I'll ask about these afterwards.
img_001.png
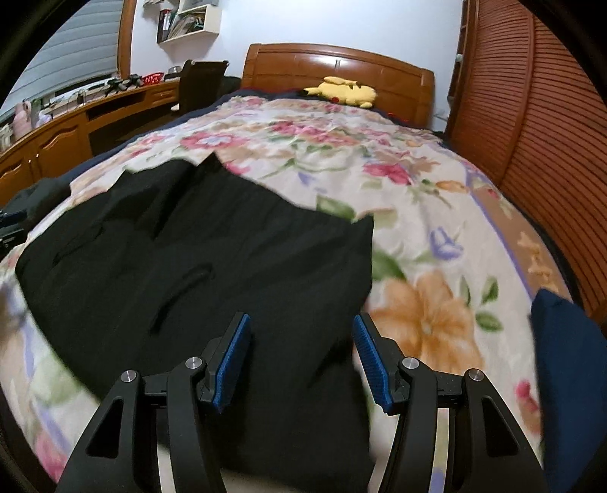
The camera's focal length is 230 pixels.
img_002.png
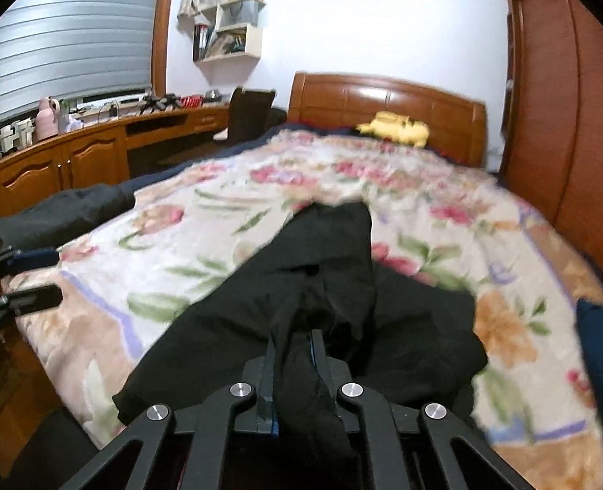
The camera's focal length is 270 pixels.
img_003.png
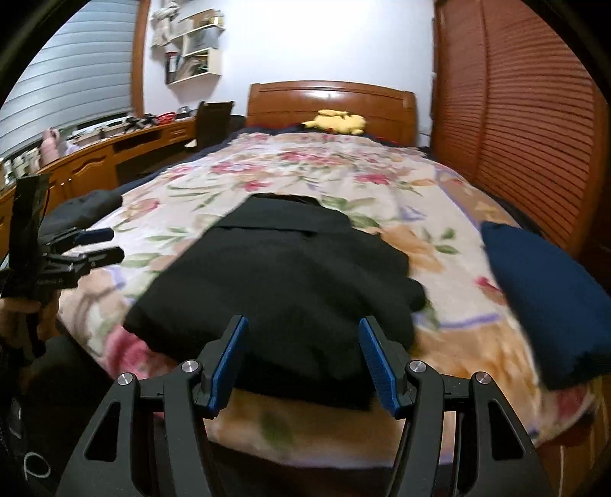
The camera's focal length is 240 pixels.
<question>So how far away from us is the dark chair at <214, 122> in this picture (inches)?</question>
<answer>53.2 in</answer>
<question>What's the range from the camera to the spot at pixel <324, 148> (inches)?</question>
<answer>42.1 in</answer>
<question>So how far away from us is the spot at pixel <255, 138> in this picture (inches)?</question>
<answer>56.4 in</answer>
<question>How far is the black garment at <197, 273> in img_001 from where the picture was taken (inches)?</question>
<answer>7.8 in</answer>
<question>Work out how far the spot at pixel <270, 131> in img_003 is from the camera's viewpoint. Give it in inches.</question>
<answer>61.3 in</answer>
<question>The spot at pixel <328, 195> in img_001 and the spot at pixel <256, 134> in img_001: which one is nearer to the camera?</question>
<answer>the spot at pixel <328, 195> in img_001</answer>
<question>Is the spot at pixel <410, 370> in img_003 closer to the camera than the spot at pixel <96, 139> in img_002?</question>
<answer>yes</answer>
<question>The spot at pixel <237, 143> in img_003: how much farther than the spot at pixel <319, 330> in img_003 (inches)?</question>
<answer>45.3 in</answer>
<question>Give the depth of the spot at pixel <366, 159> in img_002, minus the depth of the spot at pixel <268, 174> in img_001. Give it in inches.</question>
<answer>26.8 in</answer>
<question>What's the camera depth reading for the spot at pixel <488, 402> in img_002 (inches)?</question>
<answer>6.0 in</answer>
